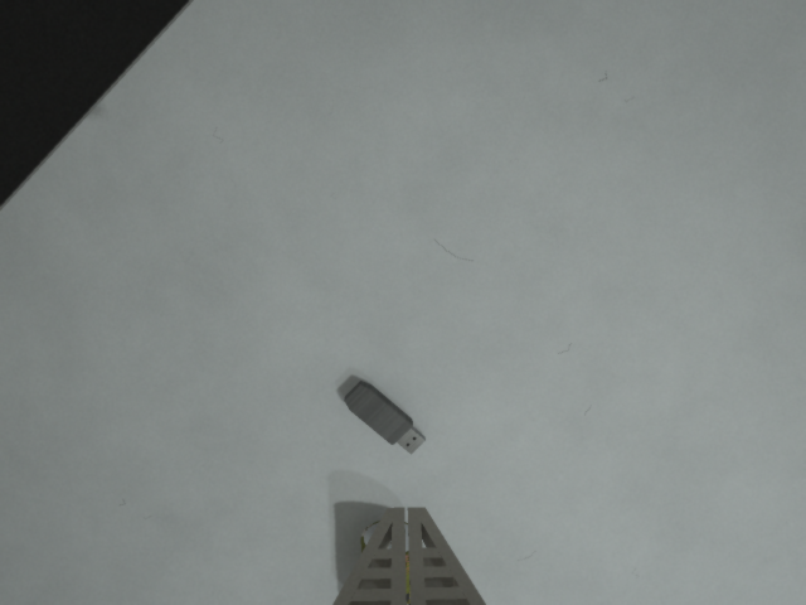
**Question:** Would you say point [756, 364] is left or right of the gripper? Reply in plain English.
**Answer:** Horizontally, point [756, 364] is offset from the gripper to the right.

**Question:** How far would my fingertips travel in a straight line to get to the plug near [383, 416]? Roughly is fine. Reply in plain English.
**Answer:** The plug near [383, 416] is located 18 cm from the end effector's fingertips.

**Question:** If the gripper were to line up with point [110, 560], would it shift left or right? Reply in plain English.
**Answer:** To line up with point [110, 560], the gripper must shift left.

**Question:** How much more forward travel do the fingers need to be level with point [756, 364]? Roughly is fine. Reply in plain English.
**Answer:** Depth-wise, along the approach, point [756, 364] lies in front of the fingers by 17 cm.

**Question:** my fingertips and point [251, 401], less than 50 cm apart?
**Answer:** yes

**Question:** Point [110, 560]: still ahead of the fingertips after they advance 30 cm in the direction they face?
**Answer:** no

